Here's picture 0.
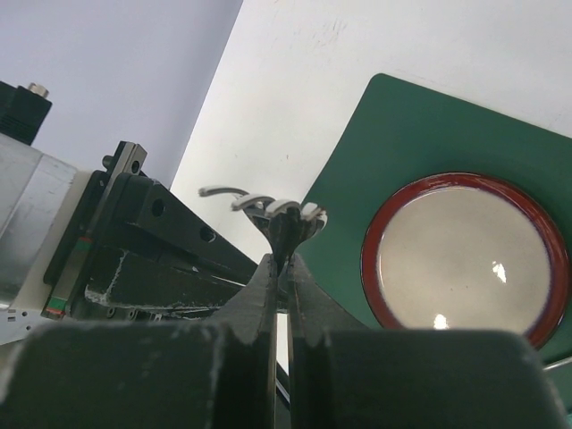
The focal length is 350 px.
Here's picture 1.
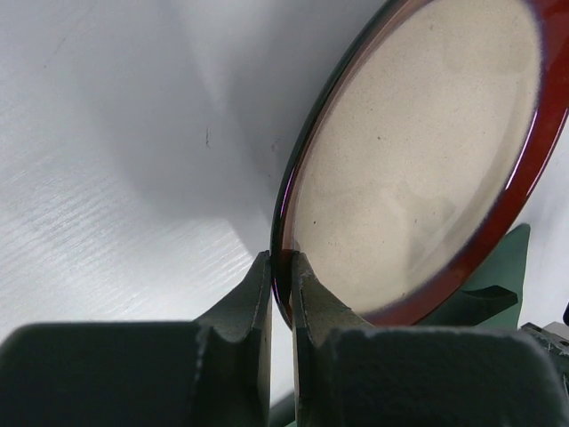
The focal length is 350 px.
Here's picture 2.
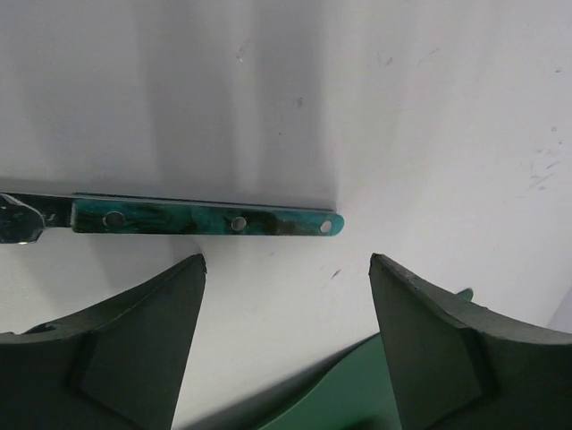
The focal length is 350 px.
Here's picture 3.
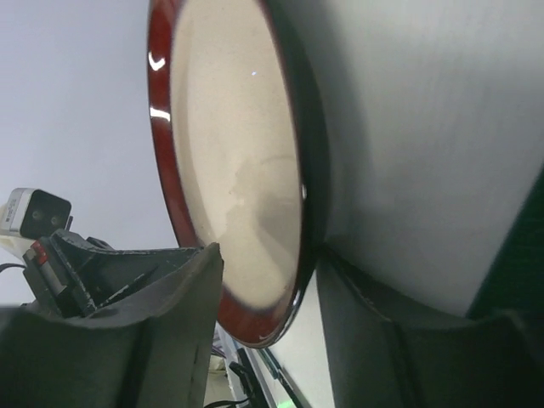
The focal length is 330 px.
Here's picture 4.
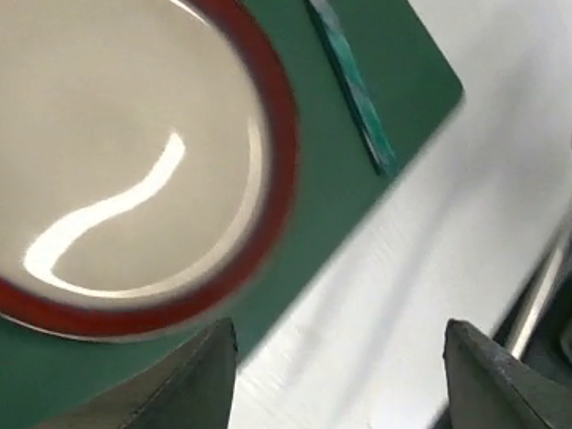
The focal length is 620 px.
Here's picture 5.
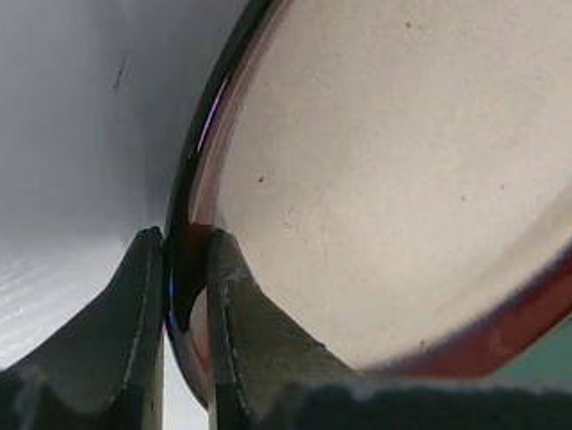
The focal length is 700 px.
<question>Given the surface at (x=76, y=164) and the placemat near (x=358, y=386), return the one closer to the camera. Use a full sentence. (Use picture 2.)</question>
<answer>The nearer to the camera, of the surface at (x=76, y=164) and the placemat near (x=358, y=386), is the surface at (x=76, y=164).</answer>
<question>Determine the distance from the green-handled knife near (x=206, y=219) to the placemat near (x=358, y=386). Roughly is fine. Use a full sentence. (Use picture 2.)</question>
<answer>Going straight from the green-handled knife near (x=206, y=219) to the placemat near (x=358, y=386) covers 194 millimeters.</answer>
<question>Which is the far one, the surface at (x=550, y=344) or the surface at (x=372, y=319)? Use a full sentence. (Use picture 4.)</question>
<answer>Between the surface at (x=550, y=344) and the surface at (x=372, y=319), the object deeper in the scene is the surface at (x=550, y=344).</answer>
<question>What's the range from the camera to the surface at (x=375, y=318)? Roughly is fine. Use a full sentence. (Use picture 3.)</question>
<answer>The camera is separated from the surface at (x=375, y=318) by 67 millimeters.</answer>
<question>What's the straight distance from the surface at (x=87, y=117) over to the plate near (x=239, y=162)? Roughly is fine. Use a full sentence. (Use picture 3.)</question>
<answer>The distance separating the surface at (x=87, y=117) and the plate near (x=239, y=162) is roughly 383 millimeters.</answer>
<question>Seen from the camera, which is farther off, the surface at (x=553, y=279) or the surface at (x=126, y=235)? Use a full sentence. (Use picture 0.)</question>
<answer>Comparing how far the surface at (x=553, y=279) and the surface at (x=126, y=235) are from the camera, the farther is the surface at (x=553, y=279).</answer>
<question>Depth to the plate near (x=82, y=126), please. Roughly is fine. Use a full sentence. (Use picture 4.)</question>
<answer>The estimated depth of the plate near (x=82, y=126) from the camera is 316 millimeters.</answer>
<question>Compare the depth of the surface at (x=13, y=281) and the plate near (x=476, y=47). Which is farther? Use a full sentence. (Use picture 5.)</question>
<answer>Of the surface at (x=13, y=281) and the plate near (x=476, y=47), the more remote from the camera is the plate near (x=476, y=47).</answer>
